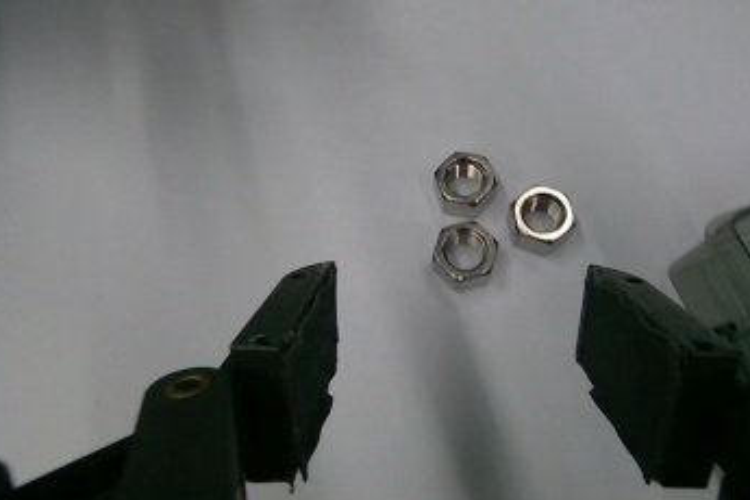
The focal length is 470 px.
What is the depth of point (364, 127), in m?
0.195
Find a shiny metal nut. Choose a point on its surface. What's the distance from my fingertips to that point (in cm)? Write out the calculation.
Where the fingertips would meet: at (449, 288), depth: about 11.2 cm
Shiny metal nut: at (542, 203), depth: about 17.3 cm
Ahead = object depth - fingertip depth = 17.3 - 11.2 = 6.1 cm
Right of the fingertips: about 3.9 cm
Down from the fingertips: about -2.7 cm
Distance = sqrt(ahead^2 + right^2 + down^2) = sqrt(6.1^2 + 3.9^2 + (-2.7)^2) = 7.7 cm
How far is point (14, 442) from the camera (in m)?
0.162
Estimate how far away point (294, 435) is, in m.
0.071
